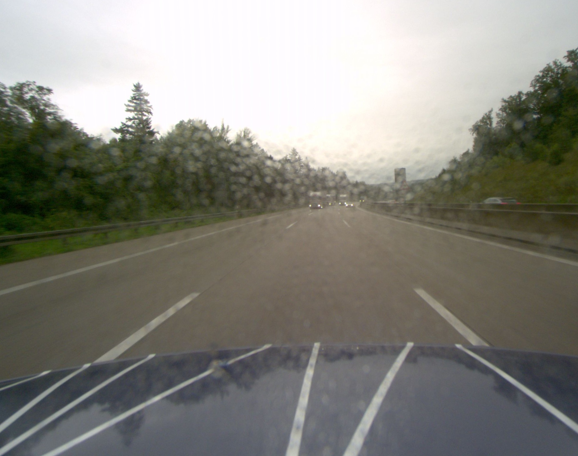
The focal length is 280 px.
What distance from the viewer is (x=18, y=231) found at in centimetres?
1464

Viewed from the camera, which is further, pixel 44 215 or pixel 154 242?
pixel 44 215

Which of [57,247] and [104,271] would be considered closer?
[104,271]

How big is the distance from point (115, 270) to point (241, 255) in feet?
11.0

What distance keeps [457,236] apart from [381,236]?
125 inches

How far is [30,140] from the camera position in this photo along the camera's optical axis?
1503 centimetres

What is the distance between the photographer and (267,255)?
904 cm

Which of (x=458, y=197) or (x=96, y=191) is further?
(x=458, y=197)

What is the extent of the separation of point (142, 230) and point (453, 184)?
79222mm

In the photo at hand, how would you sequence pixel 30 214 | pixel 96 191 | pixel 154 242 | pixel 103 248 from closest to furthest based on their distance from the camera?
1. pixel 103 248
2. pixel 154 242
3. pixel 30 214
4. pixel 96 191

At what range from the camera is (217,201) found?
35374 mm

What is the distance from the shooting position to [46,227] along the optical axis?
1521cm

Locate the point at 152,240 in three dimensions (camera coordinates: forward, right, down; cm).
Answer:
(1429, -650, 56)

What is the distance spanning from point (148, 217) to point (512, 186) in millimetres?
55404

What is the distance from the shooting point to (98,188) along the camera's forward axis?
1919 cm

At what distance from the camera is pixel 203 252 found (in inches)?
398

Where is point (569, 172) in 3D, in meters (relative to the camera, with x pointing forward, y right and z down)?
(34.78, 40.30, -7.87)

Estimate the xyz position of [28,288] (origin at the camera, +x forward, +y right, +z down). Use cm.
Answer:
(667, -550, 126)

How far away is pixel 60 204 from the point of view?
17050 millimetres

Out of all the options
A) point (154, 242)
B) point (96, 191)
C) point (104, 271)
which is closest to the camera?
point (104, 271)

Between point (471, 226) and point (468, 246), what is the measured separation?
351cm

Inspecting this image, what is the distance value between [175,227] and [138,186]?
11.1m

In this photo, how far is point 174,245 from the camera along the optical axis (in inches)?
484
